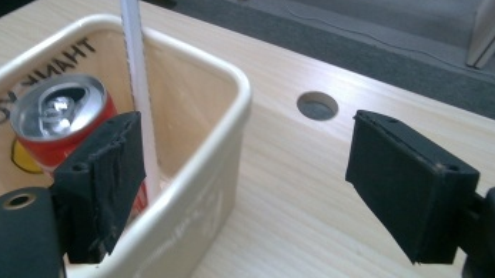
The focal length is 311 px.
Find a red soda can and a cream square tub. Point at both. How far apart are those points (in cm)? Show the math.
Red soda can: pixel (62, 113), depth ≈ 18.0 cm
Cream square tub: pixel (202, 171), depth ≈ 16.2 cm
Difference across the image ≈ 8.8 cm
Depth difference = 18.0 - 16.2 = 1.8 cm
Straight-line distance = sqrt(difference across the image^2 + depth difference^2) = sqrt(8.8^2 + 1.8^2) = 9.0 cm
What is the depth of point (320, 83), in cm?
41.0
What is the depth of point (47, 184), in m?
0.261
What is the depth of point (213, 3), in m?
1.851
